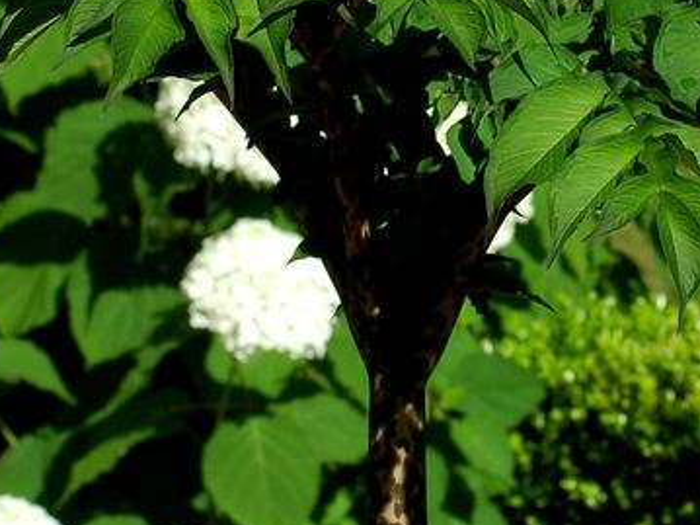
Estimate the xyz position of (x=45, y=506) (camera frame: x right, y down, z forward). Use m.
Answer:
(-0.52, 0.42, 3.70)

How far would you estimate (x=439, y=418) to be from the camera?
3.82 m

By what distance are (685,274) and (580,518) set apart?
2991 millimetres

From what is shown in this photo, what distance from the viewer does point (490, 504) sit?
12.9 ft

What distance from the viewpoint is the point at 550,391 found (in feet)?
13.5

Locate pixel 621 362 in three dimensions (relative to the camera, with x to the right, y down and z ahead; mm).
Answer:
(521, 191, 4095)

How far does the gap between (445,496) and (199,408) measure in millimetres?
526

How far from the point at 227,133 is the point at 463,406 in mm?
775

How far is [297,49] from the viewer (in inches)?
64.2

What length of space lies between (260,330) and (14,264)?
2.10 feet

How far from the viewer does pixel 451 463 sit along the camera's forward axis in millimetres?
3832

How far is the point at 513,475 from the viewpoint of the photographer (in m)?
4.15

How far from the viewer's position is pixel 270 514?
3.45m

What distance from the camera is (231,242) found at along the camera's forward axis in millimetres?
3341

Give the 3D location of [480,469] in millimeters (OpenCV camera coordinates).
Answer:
(235, 371, 3847)

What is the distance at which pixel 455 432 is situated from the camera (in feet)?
12.5
